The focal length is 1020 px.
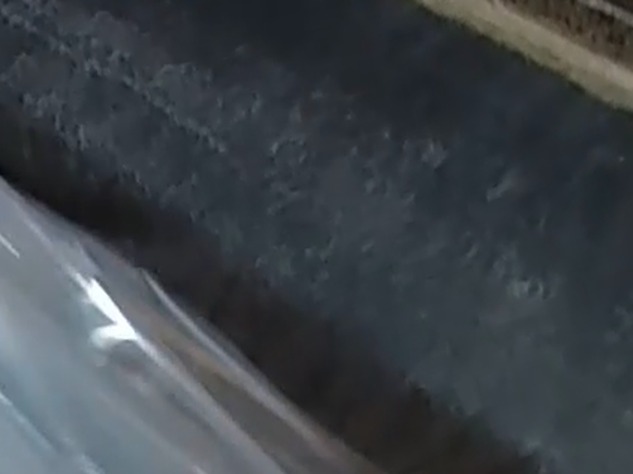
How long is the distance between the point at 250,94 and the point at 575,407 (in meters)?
0.205

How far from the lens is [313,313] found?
1.314ft

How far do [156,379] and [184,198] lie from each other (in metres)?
0.075

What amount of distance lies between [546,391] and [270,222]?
13.1cm

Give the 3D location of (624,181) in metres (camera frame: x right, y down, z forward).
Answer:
(0.137, -0.025, 0.450)

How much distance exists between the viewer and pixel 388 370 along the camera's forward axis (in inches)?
15.07

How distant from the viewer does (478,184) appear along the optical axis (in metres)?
0.446

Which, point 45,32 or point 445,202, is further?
point 45,32

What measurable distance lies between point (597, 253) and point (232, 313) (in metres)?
0.152

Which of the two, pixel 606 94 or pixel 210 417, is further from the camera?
pixel 606 94

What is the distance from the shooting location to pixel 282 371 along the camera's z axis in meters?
0.417

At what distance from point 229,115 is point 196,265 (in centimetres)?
7.9

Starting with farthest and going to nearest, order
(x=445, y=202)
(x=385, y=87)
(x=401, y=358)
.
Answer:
1. (x=385, y=87)
2. (x=445, y=202)
3. (x=401, y=358)

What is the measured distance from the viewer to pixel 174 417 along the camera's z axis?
1.384ft

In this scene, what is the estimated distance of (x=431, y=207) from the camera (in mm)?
437

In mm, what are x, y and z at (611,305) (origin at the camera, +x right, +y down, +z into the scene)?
(116, 27, 402)

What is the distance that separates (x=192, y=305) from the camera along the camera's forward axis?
1.413 feet

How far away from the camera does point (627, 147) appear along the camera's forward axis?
46.3 cm

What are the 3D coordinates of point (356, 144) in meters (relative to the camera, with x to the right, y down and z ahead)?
(0.018, -0.042, 0.459)

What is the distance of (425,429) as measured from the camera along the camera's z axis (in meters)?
0.383

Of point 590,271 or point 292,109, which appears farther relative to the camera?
point 292,109

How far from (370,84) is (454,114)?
43 millimetres

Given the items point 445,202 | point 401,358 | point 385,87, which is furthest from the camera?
point 385,87
